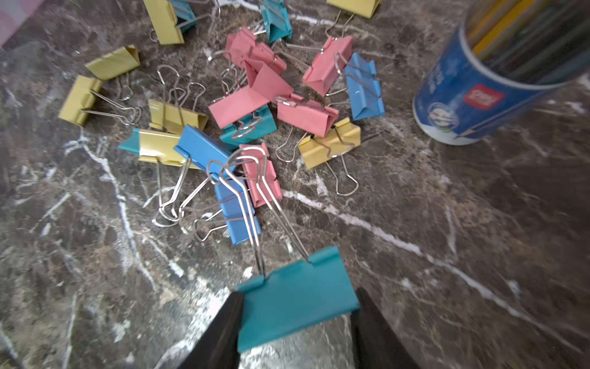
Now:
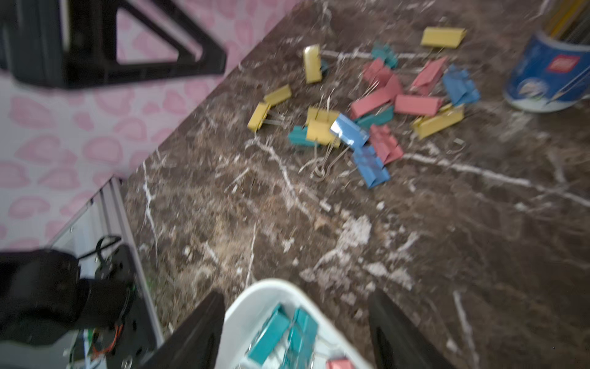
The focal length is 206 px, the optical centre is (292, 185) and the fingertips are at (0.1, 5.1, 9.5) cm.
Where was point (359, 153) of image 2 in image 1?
[223, 188]
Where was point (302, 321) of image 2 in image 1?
out of view
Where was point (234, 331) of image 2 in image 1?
out of view
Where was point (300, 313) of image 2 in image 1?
out of view
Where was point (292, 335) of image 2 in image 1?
out of view
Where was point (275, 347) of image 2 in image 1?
out of view
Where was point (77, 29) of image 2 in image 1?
out of view
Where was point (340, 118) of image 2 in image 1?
[190, 131]
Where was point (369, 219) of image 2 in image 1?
[232, 294]
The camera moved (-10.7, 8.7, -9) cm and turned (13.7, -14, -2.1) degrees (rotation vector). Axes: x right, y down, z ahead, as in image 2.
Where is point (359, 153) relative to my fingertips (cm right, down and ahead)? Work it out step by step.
In image 1: (223, 188)
Lens distortion: small
Without the rotation = (223, 188) rotated by (-13.7, 14, 2.1) degrees = (274, 236)
Shift in x = 274 - 359 = -85 px
Pixels from centre = 274 - 292 = -18 px
Depth = (focal length * move right - pixels from centre * move ahead) / shift = (206 * (-10.7) - (-18) * (-9)) / (-85) = (-2204.2 - 162) / (-85) = -2366.2 / (-85) = 27.8 cm
Right of the camera ~ 9.1 cm
Down from the camera ~ -4.0 cm
From the fingertips = (right, down, depth) - fingertips = (9.1, -4.0, 27.8) - (0.1, 5.1, 9.5) = (9.0, -9.1, 18.3) cm
Between the fingers? no
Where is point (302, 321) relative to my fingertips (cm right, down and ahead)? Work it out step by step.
In image 1: out of view, so can't triangulate
Estimated depth ~ 21.3 cm
Right of the camera ~ 1.0 cm
Down from the camera ~ 13.1 cm
From the fingertips = (right, down, depth) - fingertips = (1.0, 13.1, 21.3) - (0.1, 5.1, 9.5) = (0.9, 8.0, 11.8) cm
Between the fingers? no
